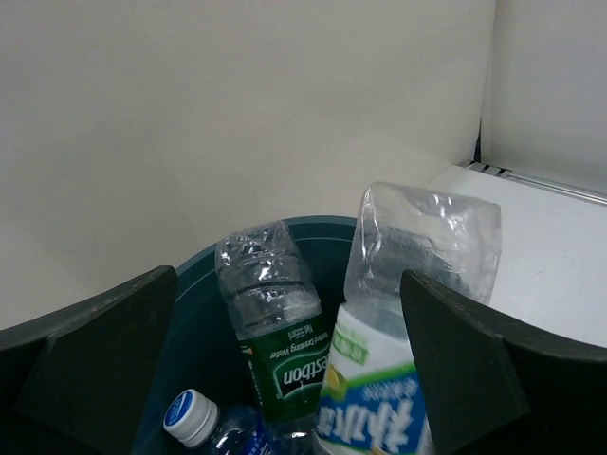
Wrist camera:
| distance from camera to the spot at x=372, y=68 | 46.4 cm |
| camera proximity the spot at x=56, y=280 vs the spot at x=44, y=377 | The spot at x=44, y=377 |
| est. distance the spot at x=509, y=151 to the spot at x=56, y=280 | 75.8 cm |
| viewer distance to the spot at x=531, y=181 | 65.0 cm |
